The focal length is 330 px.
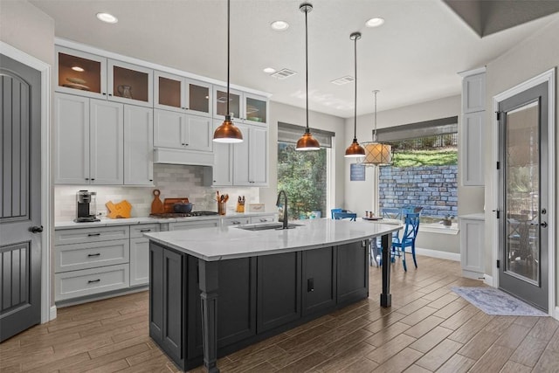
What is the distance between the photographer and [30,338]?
2.83 m

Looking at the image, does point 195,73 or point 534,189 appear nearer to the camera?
point 534,189

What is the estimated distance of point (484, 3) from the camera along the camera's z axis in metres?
3.44

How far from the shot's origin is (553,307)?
10.8ft

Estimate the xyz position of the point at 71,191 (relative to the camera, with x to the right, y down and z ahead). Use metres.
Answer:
(-2.52, 0.06, 4.00)

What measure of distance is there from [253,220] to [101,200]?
220cm

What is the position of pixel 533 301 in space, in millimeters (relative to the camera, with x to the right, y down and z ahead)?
(2740, 1245, 3570)

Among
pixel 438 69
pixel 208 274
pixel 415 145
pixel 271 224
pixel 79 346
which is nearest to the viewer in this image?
pixel 208 274

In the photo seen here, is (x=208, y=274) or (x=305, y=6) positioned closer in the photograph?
(x=208, y=274)

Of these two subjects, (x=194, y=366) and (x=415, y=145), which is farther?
(x=415, y=145)

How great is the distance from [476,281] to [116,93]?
210 inches

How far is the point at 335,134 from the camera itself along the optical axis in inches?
296

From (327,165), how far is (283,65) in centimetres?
353

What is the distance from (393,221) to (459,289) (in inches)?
59.5

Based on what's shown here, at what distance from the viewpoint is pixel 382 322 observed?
124 inches

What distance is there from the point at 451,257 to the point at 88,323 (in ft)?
18.3

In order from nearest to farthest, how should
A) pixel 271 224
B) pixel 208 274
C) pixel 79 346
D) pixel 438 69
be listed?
pixel 208 274 → pixel 79 346 → pixel 271 224 → pixel 438 69

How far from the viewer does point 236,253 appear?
81.7 inches

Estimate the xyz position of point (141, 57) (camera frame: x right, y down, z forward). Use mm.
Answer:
(-1711, -1608, 4113)

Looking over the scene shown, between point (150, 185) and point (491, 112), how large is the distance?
15.0 feet

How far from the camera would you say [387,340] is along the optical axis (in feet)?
9.16

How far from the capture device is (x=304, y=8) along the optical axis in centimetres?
297

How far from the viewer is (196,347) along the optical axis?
2.40m
